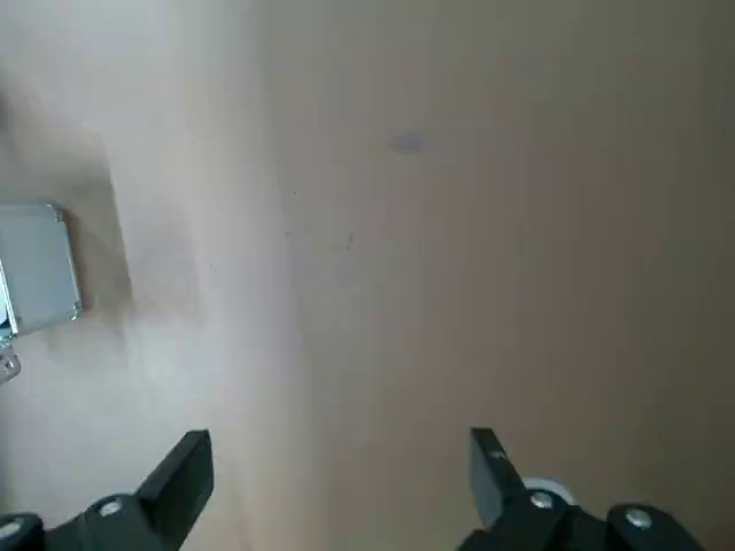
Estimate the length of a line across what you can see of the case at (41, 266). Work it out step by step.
True size ~ 16.5 cm
Edges: (41, 202), (41, 328)
Size in pixels = 328 - 202 = 126 px
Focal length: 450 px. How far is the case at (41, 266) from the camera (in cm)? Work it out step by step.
Depth = focal length * true size / size in pixels = 450 * 16.5 / 126 = 58.9 cm
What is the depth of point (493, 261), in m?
0.585
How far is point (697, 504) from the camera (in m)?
0.616
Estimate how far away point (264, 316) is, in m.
0.619
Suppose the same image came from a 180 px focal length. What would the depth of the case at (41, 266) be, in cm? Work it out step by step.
Depth = focal length * true size / size in pixels = 180 * 16.5 / 126 = 23.6 cm
